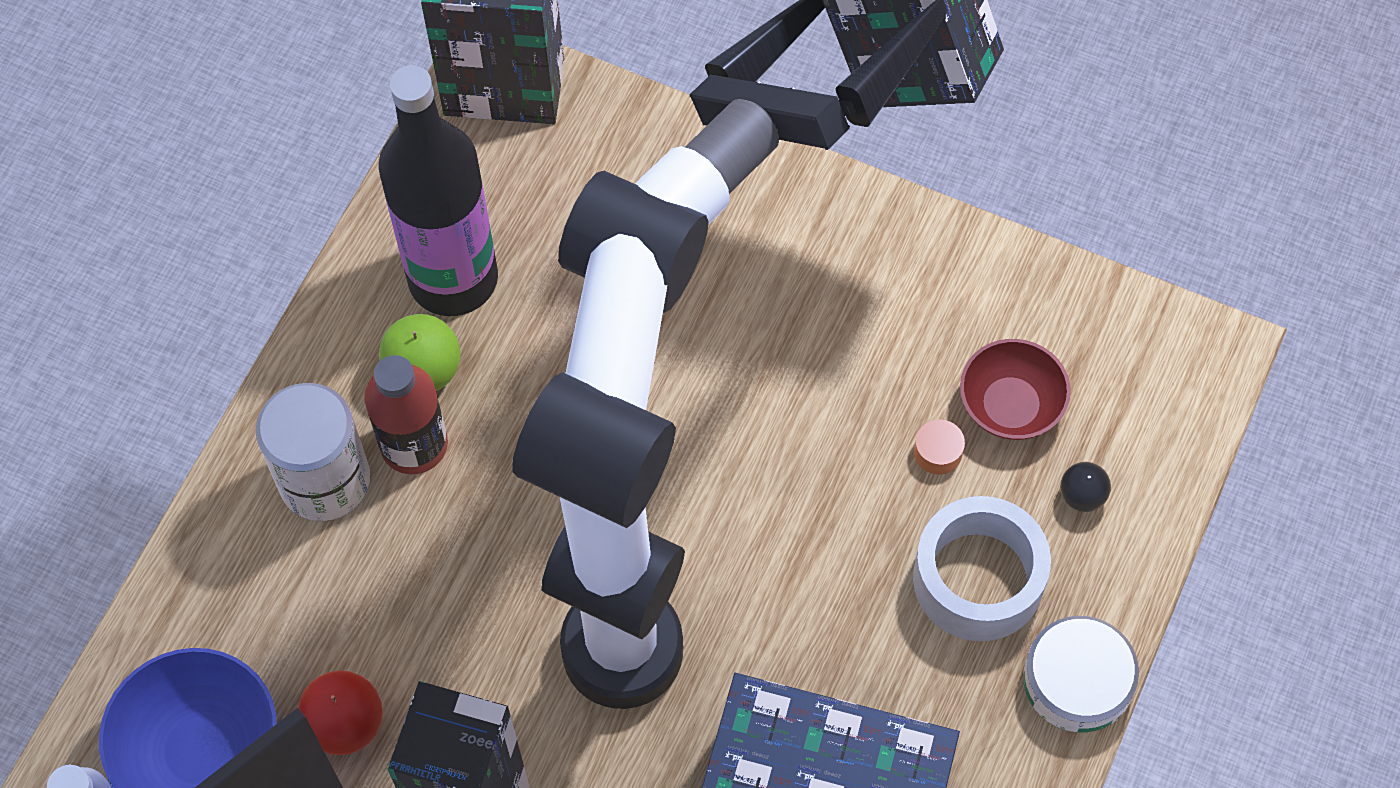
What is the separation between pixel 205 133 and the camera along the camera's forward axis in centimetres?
312.5

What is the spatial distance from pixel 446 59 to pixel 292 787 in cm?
74.2

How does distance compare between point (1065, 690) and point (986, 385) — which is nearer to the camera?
point (1065, 690)

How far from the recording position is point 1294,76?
314.8 centimetres

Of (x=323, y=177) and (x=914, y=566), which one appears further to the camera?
(x=323, y=177)

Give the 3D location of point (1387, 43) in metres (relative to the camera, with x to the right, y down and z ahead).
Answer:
(0.900, -0.459, 3.168)

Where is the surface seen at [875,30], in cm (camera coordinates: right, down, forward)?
(12.8, -26.5, 176.5)

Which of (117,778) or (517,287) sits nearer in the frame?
(117,778)

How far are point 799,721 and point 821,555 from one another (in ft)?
0.631

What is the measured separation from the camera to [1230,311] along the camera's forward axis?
6.565ft

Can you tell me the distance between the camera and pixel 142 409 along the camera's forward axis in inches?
116.60

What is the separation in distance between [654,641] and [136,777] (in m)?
0.404

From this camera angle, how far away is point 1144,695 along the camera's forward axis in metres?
2.799

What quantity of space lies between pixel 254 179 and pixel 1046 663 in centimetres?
158.3

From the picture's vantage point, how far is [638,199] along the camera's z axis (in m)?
1.614

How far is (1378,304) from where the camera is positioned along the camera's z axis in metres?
3.008

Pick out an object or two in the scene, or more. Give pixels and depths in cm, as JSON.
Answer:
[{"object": "bottle", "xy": [406, 416], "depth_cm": 185.7}]

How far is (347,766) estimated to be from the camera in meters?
1.845
